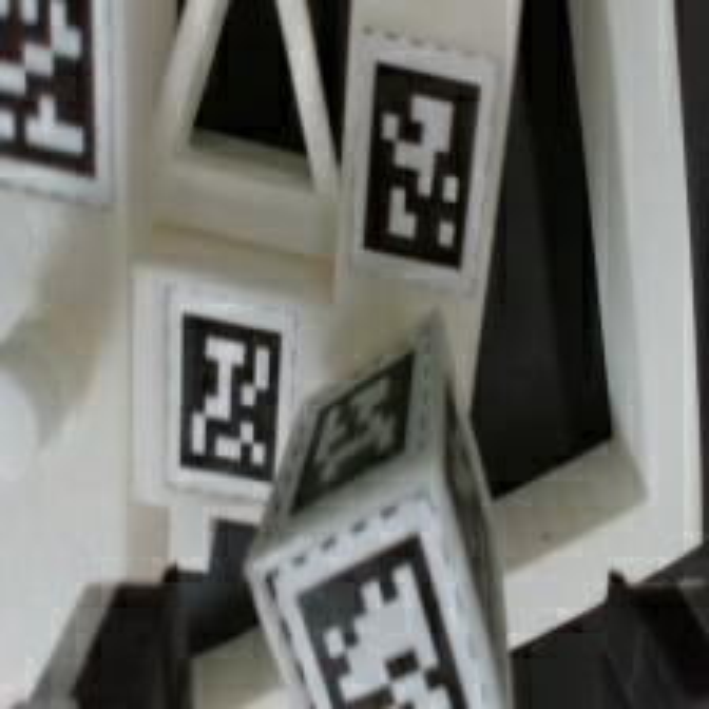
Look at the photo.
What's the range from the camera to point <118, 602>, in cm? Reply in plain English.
Point <118, 602> lies at roughly 7.3 cm from the camera.
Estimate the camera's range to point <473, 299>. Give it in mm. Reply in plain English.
The range from the camera to point <473, 299> is 104 mm.
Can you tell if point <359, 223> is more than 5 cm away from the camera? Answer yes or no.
yes
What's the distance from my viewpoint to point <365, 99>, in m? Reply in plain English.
Point <365, 99> appears at a camera distance of 0.097 m.
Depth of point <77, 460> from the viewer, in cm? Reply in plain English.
The z-distance from the camera to point <77, 460> is 11.0 cm.
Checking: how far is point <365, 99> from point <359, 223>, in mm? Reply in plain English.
Between point <365, 99> and point <359, 223>, the distance is 14 mm.
